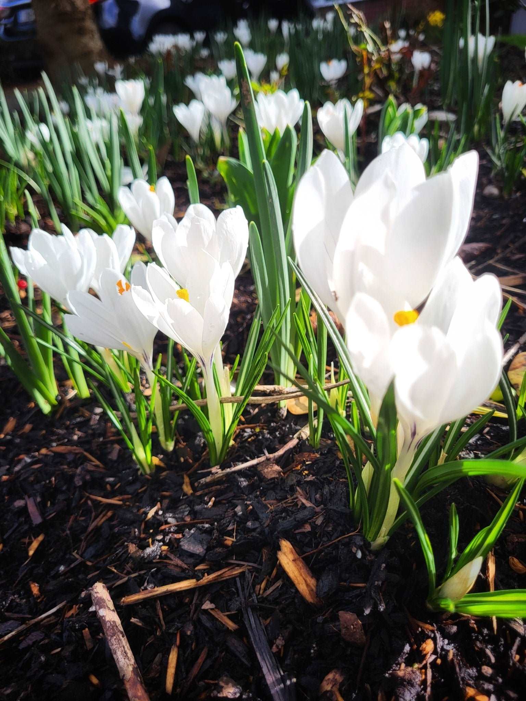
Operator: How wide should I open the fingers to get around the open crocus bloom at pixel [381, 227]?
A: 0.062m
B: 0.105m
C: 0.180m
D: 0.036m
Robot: A: 0.062m
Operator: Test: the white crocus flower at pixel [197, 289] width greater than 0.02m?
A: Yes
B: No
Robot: A: Yes
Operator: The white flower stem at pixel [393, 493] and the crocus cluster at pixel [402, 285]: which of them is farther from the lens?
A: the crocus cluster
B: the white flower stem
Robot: B: the white flower stem
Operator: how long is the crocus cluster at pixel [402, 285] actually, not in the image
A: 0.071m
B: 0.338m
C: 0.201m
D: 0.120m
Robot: D: 0.120m
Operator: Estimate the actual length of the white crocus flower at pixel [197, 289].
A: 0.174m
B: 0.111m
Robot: B: 0.111m
